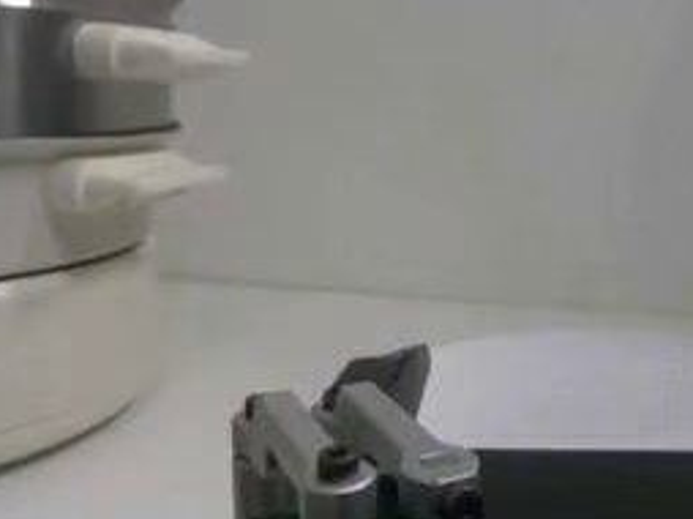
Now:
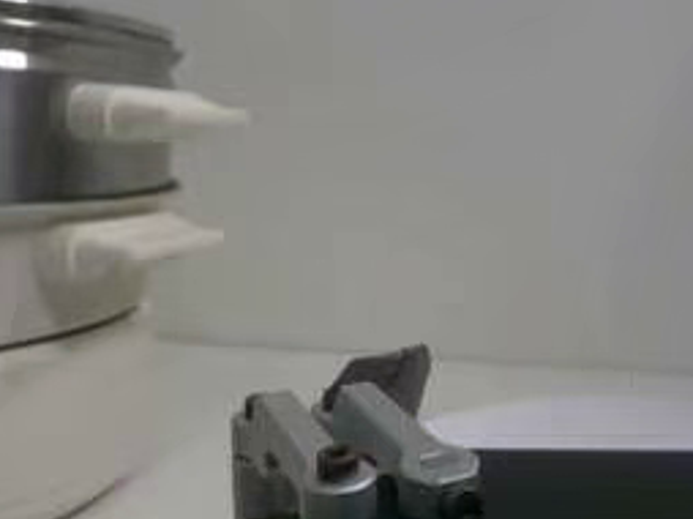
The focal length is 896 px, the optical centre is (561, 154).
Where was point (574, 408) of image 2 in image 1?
[564, 341]
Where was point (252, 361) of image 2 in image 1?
[253, 297]
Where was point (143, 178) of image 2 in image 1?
[146, 118]
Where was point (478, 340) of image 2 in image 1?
[472, 278]
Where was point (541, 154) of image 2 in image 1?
[534, 97]
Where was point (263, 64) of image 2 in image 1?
[258, 6]
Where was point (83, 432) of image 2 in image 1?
[93, 358]
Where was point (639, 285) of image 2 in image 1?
[629, 226]
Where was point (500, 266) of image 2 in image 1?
[493, 206]
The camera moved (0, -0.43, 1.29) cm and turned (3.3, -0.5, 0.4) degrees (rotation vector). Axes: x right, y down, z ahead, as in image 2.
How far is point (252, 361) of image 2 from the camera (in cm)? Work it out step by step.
Same point in image 1: (253, 297)
Lens distortion: small
Corrected for the turn = (253, 297) rotated by (-3.3, 0.5, -0.4) degrees = (260, 352)
Parallax in y = 352 - 361 = -9 px, too small to triangulate
Depth ~ 68.8 cm
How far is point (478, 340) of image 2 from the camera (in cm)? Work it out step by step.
Same point in image 1: (472, 278)
Lens distortion: small
Corrected for the turn = (472, 278) rotated by (-3.3, 0.5, -0.4) degrees = (480, 332)
Parallax in y = 332 - 340 = -8 px, too small to triangulate
Depth ~ 74.3 cm
